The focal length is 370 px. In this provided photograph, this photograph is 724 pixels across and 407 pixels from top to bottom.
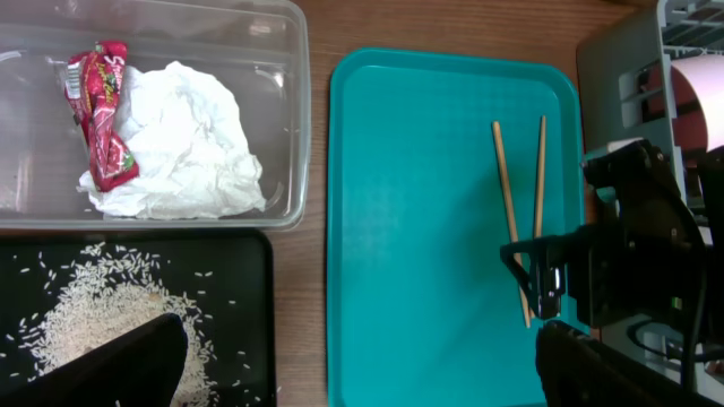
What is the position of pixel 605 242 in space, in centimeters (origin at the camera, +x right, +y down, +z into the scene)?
(17.4, 2.7, 26.1)

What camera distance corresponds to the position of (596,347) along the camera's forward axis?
7.6 centimetres

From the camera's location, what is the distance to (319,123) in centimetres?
40.0

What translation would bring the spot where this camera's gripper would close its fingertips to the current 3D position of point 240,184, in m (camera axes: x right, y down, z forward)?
(-0.117, -0.053, 0.257)

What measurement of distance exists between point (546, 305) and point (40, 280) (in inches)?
17.47

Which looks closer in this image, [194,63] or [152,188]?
[152,188]

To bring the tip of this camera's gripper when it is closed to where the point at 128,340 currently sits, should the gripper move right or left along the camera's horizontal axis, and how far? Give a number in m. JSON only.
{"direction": "left", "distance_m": 0.048}

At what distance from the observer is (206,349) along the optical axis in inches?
14.08

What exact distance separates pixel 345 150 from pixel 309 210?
0.076m

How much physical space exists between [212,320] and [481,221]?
30.8cm

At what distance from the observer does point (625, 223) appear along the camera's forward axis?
0.267m

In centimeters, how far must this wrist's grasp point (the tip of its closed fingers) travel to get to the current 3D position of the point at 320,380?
32.3

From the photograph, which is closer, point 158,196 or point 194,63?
point 158,196

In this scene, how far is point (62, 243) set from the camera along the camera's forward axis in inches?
13.44

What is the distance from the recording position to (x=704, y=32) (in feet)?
1.428

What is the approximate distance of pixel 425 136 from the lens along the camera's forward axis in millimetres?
421

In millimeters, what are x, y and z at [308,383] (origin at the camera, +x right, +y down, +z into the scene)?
(-57, 184, 376)

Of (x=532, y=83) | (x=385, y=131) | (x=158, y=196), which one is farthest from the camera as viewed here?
(x=532, y=83)

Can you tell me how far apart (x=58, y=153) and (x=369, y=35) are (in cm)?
33.9

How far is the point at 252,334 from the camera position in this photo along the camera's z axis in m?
0.367

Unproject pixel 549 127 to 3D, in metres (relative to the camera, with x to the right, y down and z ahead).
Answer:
(0.230, -0.096, 0.453)

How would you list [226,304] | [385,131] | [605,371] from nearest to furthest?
1. [605,371]
2. [226,304]
3. [385,131]

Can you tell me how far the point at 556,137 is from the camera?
0.453 metres

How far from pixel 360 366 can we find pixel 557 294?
0.691 feet

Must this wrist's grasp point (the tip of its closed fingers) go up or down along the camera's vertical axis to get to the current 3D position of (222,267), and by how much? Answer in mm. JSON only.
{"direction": "down", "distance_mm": 29}

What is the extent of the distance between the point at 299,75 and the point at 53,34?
254mm
